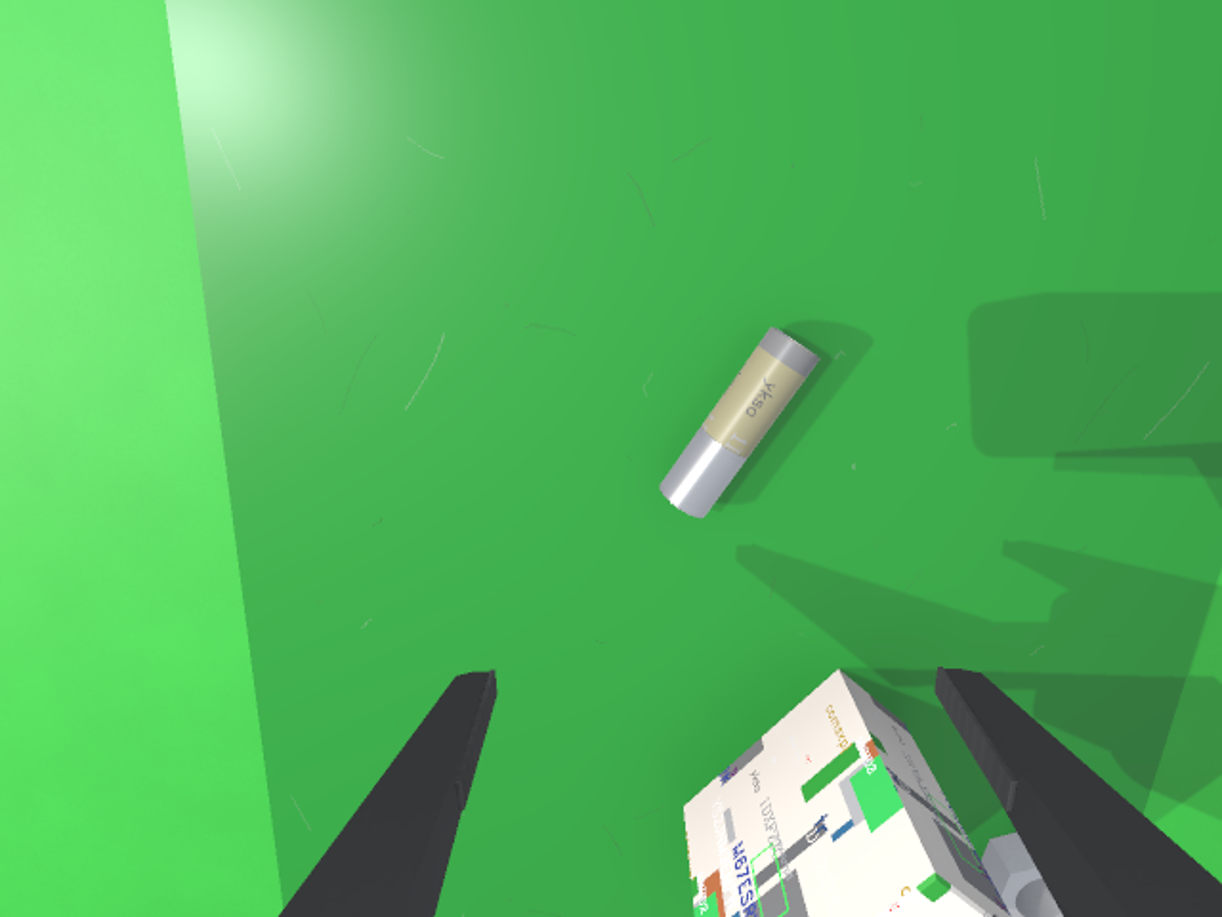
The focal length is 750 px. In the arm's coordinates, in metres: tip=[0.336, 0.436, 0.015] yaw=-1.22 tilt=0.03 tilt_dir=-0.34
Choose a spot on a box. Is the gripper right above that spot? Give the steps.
Box: at (833, 824)
Spot straight below the gripper: (676, 487)
Error right in the picture ≈ 0.035 m
Error up in the picture ≈ -0.075 m
Picture right, in the arm's axes = (cos(yaw), sin(yaw)) = (cos(-1.22), sin(-1.22)) = (0.344, -0.939)
Picture up, in the arm's axes = (-sin(yaw), cos(yaw)) = (0.939, 0.344)
Move = error right * picture right + error up * picture up = 0.035 * (0.344, -0.939) + (-0.075) * (0.939, 0.344) = (-0.058, -0.059) m
Goal = tip + move = (0.336, 0.436) + (-0.058, -0.059) = (0.278, 0.377) m
Distance to move = sqrt((-0.058)^2 + (-0.059)^2) = 0.083 m
Lined up (within 0.02 m)? 0.083 >= 0.02, so no
